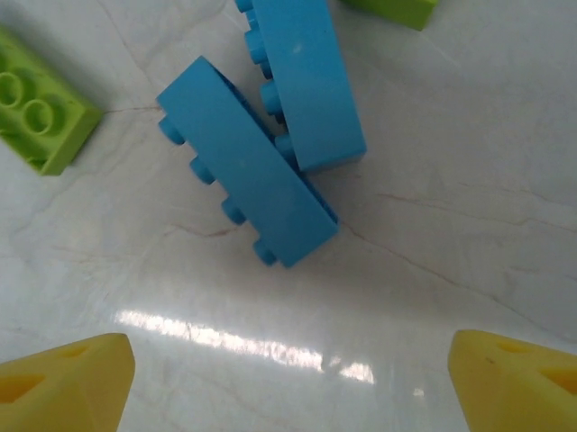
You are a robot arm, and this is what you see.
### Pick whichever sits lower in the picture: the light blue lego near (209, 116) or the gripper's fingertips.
The gripper's fingertips are lower in the picture.

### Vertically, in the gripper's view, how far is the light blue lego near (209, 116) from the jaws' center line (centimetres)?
That's 5.4 centimeters up, gripper frame.

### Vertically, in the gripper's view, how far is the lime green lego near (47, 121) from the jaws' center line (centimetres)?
That's 4.6 centimeters up, gripper frame.

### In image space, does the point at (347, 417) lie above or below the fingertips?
In the camera image, the point at (347, 417) is below the fingertips.

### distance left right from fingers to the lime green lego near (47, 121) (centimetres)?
That's 9.3 centimeters to the left.

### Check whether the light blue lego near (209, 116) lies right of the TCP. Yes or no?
no

